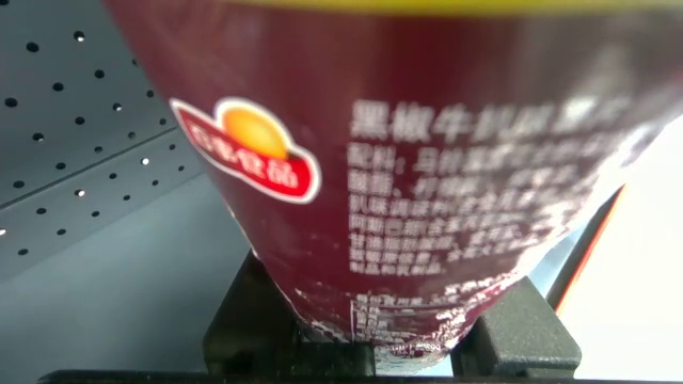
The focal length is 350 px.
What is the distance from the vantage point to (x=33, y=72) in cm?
20.2

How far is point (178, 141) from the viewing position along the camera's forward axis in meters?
0.295

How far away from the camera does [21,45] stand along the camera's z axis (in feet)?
0.631

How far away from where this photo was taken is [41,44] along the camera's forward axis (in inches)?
7.79

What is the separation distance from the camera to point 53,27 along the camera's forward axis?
198 millimetres
